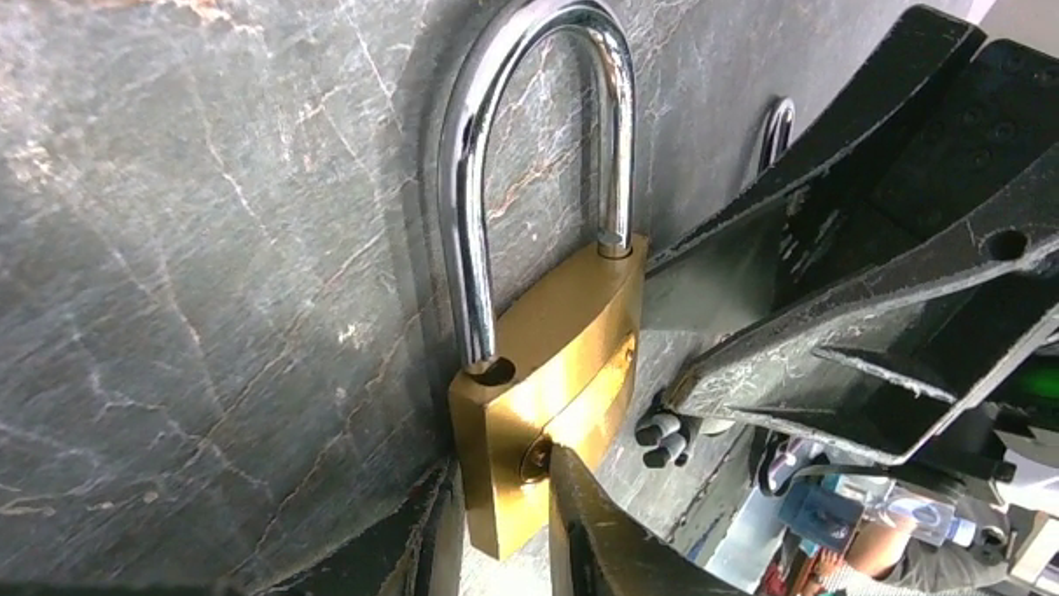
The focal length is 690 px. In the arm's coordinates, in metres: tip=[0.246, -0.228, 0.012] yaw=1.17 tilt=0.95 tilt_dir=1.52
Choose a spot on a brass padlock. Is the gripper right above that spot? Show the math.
Brass padlock: at (547, 371)
Spot straight below the gripper: (502, 458)
Offset right in the picture ≈ 0.005 m
Offset up in the picture ≈ 0.024 m
Picture right, in the arm's axes = (cos(yaw), sin(yaw)) = (cos(1.17), sin(1.17)) = (0.390, 0.921)
Picture up, in the arm's axes = (-sin(yaw), cos(yaw)) = (-0.921, 0.390)
Move = offset right * picture right + offset up * picture up = 0.005 * (0.390, 0.921) + 0.024 * (-0.921, 0.390) = (-0.020, 0.014) m
New position = tip + move = (0.246, -0.228) + (-0.020, 0.014) = (0.226, -0.214) m
Distance to move = sqrt((-0.020)^2 + 0.014^2) = 0.024 m
Lined up (within 0.02 m)? 0.024 >= 0.02, so no
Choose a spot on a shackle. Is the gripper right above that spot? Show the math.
Shackle: at (547, 11)
Spot straight below the gripper: (502, 458)
Offset right in the picture ≈ 0.013 m
Offset up in the picture ≈ 0.086 m
Picture right, in the arm's axes = (cos(yaw), sin(yaw)) = (cos(1.17), sin(1.17)) = (0.390, 0.921)
Picture up, in the arm's axes = (-sin(yaw), cos(yaw)) = (-0.921, 0.390)
Move = offset right * picture right + offset up * picture up = 0.013 * (0.390, 0.921) + 0.086 * (-0.921, 0.390) = (-0.074, 0.046) m
New position = tip + move = (0.246, -0.228) + (-0.074, 0.046) = (0.172, -0.182) m
Distance to move = sqrt((-0.074)^2 + 0.046^2) = 0.087 m
Lined up (within 0.02 m)? 0.087 >= 0.02, so no
